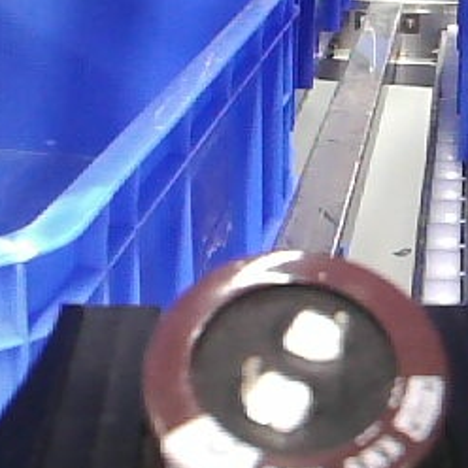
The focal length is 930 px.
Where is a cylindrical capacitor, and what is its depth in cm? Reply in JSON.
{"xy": [295, 376], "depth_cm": 8.8}
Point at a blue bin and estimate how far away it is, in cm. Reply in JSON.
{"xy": [10, 131], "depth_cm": 68.7}
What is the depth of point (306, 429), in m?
0.083
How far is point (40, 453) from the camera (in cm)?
8.3
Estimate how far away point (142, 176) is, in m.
0.321
